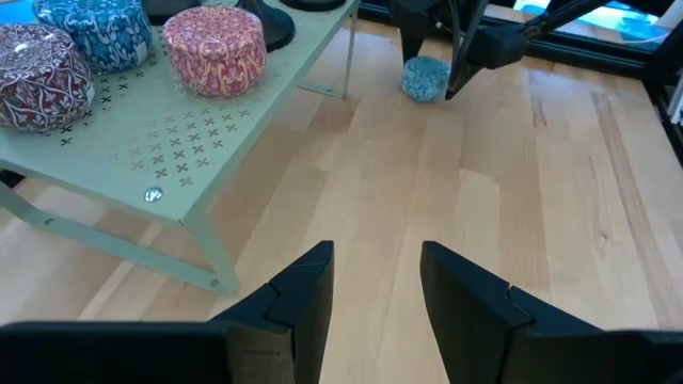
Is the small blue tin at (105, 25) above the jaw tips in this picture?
yes
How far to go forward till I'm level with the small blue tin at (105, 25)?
14.1 centimeters
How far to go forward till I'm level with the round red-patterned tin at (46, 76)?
9.4 centimeters
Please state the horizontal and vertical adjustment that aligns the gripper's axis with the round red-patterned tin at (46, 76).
left: 16.8 centimeters, up: 5.3 centimeters
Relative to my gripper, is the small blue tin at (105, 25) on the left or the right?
left
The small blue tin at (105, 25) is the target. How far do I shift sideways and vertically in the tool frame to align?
left: 16.1 centimeters, up: 8.3 centimeters
